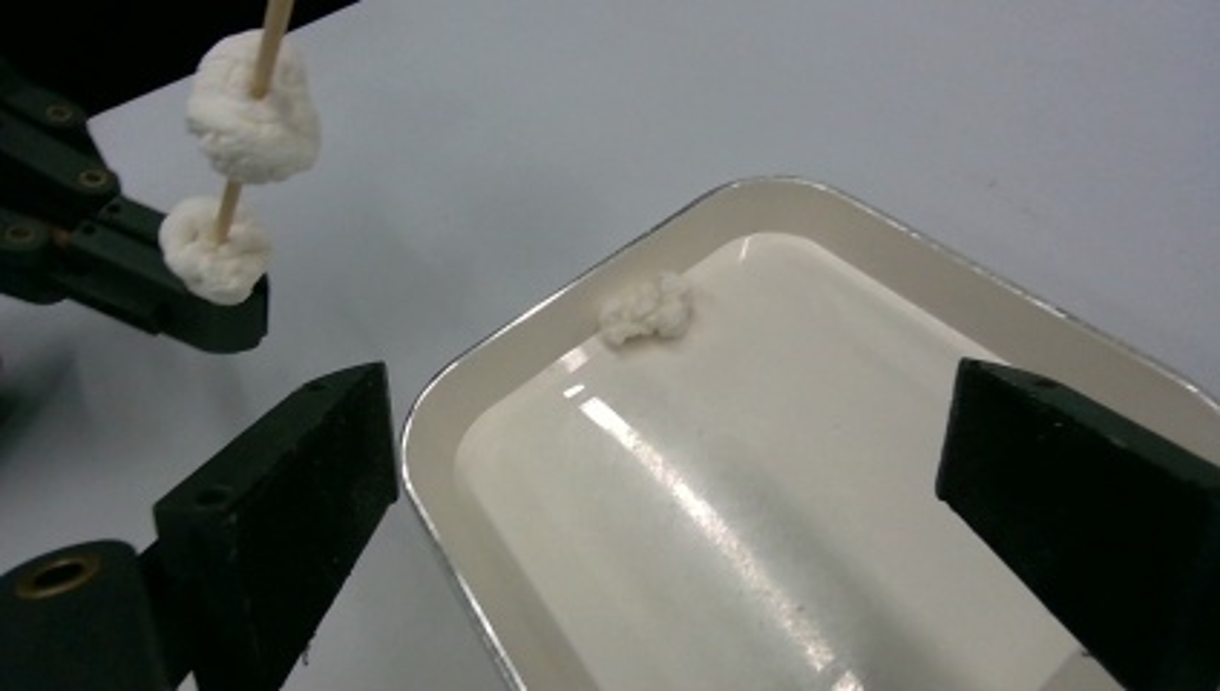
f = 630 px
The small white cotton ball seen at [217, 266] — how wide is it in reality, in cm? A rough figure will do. 2 centimeters
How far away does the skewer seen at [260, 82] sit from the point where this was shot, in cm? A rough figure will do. 11 centimeters
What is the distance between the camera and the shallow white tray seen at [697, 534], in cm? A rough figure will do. 15 centimeters
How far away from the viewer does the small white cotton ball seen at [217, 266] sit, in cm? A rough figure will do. 13 centimeters
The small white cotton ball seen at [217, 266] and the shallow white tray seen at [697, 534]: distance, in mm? 124 millimeters
